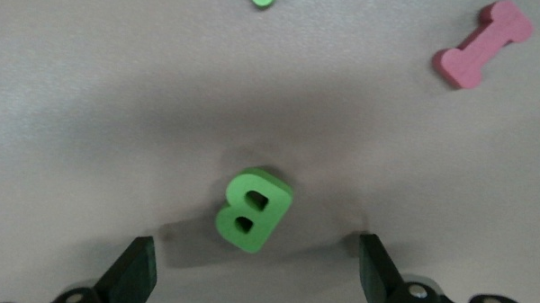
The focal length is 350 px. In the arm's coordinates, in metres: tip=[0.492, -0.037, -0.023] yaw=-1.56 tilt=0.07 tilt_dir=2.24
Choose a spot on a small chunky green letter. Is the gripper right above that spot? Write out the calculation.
Small chunky green letter: at (259, 198)
Spot straight below the gripper: (257, 241)
Gap right in the image ≈ 0.003 m
Gap up in the image ≈ 0.028 m
Image right, in the arm's axes = (cos(yaw), sin(yaw)) = (cos(-1.56), sin(-1.56)) = (0.011, -1.000)
Image up, in the arm's axes = (-sin(yaw), cos(yaw)) = (1.000, 0.011)
Move = gap right × image right + gap up × image up = 0.003 × (0.011, -1.000) + 0.028 × (1.000, 0.011) = (0.028, -0.003) m
New position = tip + move = (0.492, -0.037) + (0.028, -0.003) = (0.520, -0.040) m
Distance to move = √(0.028² + (-0.003)²) = 0.028 m
Lined up (within 0.02 m)? 0.028 ≥ 0.02, so no
